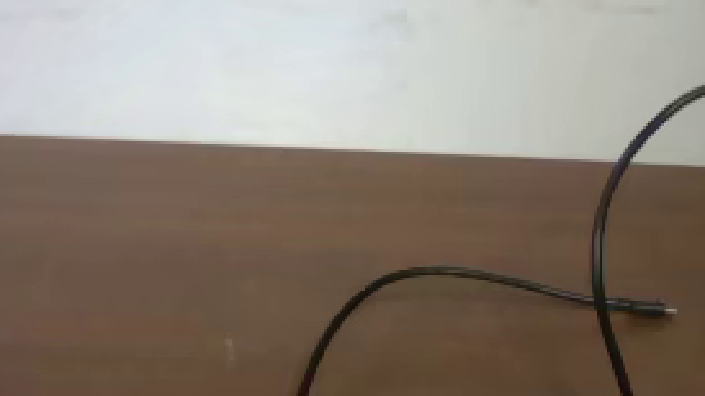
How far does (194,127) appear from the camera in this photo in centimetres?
66.3

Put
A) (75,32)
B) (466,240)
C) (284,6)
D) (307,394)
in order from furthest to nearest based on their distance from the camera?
(75,32)
(284,6)
(466,240)
(307,394)

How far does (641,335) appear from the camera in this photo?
405 mm

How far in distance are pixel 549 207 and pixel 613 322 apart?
0.134 m

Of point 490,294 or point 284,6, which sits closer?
point 490,294

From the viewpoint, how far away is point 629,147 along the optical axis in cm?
58.3

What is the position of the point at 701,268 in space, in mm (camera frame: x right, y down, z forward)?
(204, 41, 461)

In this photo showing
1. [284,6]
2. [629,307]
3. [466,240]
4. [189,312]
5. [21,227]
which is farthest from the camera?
[284,6]

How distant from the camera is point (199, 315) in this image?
453mm

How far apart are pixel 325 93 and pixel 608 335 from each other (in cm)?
31.1

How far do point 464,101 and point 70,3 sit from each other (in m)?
0.281

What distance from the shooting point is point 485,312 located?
1.429ft

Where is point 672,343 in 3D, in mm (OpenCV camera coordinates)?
(162, 73, 399)

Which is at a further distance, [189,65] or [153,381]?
[189,65]

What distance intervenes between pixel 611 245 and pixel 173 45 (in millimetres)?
343

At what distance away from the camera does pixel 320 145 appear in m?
0.648

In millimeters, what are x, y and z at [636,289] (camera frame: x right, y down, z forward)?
(159, 51, 446)

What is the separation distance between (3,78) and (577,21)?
1.371 ft

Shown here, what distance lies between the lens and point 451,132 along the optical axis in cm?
62.2

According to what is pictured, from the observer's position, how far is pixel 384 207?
553 mm

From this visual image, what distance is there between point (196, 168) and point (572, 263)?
0.283m

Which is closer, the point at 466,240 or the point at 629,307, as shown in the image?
the point at 629,307

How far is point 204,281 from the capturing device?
0.483 meters
